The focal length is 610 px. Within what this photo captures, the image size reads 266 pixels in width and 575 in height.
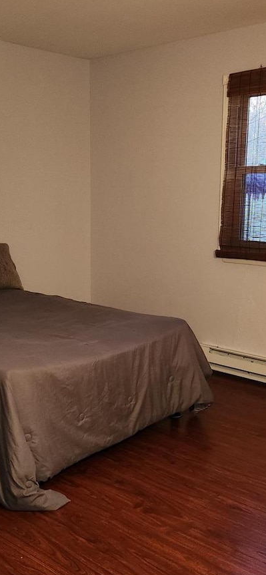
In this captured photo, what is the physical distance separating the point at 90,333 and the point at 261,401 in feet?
4.40

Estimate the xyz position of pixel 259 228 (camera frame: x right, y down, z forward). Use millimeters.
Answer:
(846, -395, 4121)

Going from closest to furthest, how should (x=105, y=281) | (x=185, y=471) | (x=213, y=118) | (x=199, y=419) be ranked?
(x=185, y=471) < (x=199, y=419) < (x=213, y=118) < (x=105, y=281)

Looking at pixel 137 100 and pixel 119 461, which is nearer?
pixel 119 461

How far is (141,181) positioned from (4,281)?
1.36 meters

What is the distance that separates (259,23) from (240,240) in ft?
4.59

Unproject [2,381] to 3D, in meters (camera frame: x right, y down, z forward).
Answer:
(-0.53, 0.38, 2.43)

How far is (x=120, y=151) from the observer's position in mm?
4946

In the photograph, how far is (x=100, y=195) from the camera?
5.16 m

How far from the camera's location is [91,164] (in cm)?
520

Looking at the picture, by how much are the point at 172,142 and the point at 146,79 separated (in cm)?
55

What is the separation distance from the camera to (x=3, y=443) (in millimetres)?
2404

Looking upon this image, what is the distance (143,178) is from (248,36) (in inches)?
50.3

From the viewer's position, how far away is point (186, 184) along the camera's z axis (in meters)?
4.52

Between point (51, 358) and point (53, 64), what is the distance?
2968 millimetres

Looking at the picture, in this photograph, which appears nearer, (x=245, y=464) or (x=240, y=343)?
(x=245, y=464)

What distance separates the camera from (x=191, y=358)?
131 inches

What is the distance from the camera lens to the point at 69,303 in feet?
12.7

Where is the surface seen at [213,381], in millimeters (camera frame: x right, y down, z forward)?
(564, 662, 4272)

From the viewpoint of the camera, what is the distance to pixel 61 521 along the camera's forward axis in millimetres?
2365

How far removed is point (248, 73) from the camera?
4.04 meters

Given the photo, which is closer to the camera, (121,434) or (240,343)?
(121,434)

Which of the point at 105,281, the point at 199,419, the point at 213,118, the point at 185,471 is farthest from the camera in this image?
the point at 105,281
